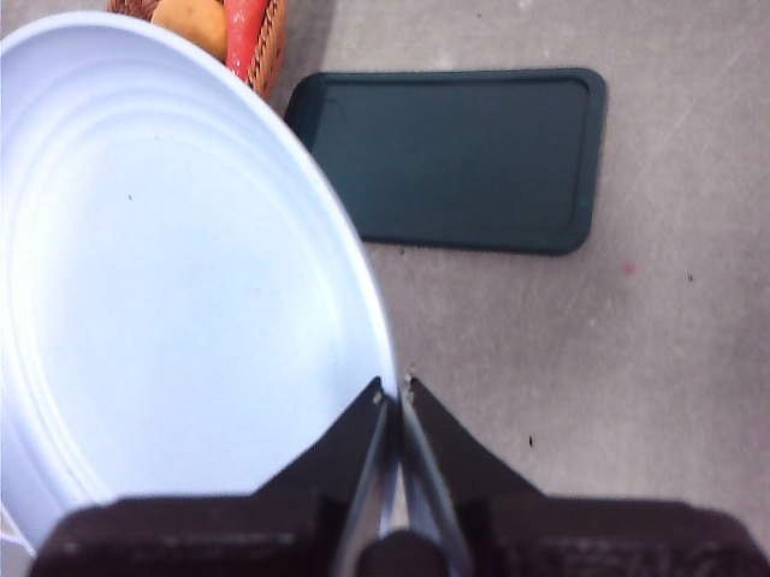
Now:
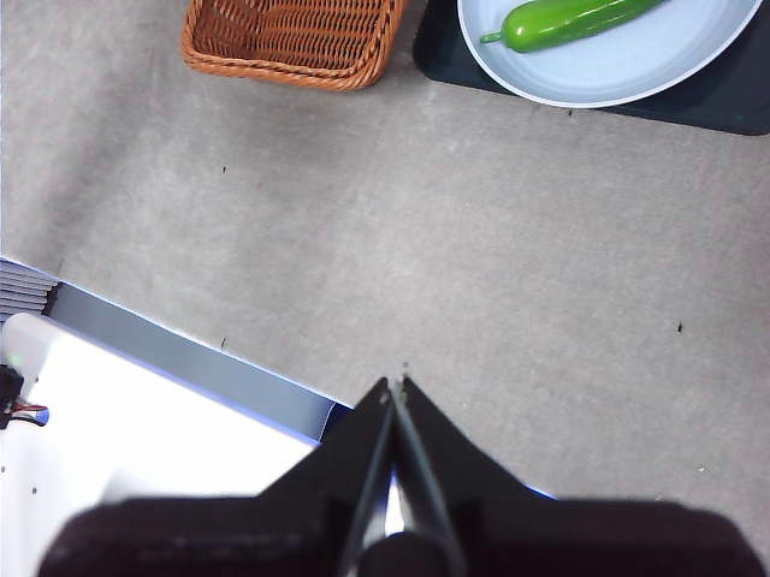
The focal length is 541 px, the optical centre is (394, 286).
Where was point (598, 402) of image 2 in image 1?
hidden
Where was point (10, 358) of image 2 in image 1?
out of view
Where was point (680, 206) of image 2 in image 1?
[510, 324]
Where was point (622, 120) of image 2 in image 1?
[449, 254]
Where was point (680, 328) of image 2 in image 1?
[531, 443]
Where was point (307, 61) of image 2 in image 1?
hidden
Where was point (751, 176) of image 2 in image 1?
[564, 290]
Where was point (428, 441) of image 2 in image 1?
on the gripper
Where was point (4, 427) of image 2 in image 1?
out of view
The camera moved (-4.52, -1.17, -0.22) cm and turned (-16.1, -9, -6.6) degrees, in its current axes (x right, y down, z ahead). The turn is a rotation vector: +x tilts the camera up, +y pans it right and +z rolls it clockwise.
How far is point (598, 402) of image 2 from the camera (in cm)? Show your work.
In image 1: hidden, so can't triangulate
Estimated depth ~ 34.8 cm
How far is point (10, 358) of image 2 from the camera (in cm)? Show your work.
In image 1: out of view, so can't triangulate
Estimated depth ~ 55.9 cm
